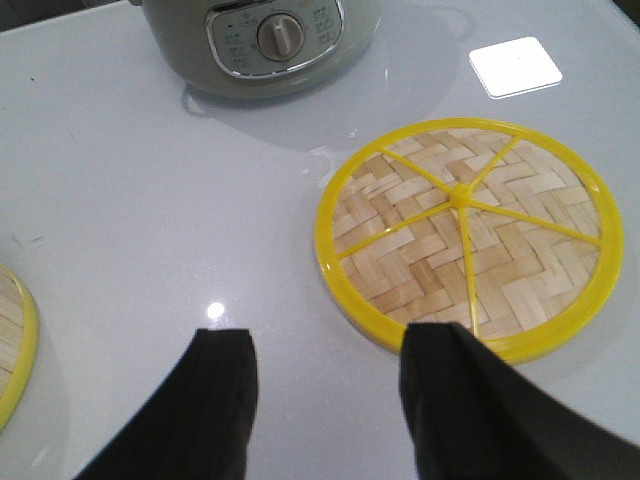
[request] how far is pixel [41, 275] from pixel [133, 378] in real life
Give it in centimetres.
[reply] 14.3 centimetres
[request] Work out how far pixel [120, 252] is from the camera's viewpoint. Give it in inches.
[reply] 17.0 inches
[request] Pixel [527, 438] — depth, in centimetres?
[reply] 6.7 centimetres
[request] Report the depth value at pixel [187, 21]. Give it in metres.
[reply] 0.431 metres
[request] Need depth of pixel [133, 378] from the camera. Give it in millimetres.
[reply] 362 millimetres
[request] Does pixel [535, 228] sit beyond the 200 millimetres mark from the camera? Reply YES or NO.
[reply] YES
